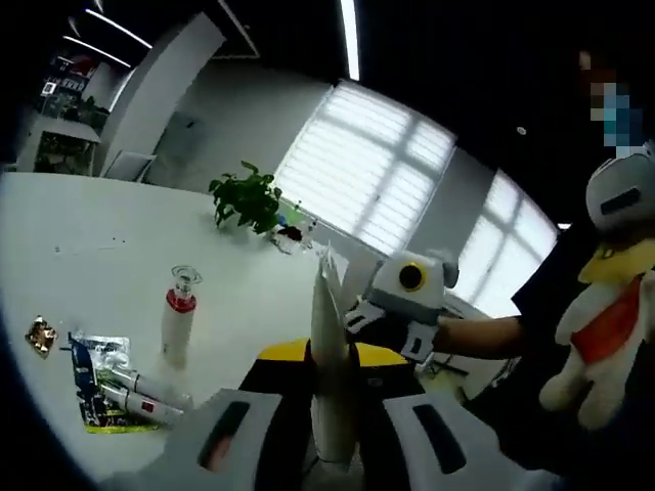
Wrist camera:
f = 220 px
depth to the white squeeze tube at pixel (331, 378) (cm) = 9
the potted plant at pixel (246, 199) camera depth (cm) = 88
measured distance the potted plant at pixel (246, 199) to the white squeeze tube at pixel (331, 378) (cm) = 92
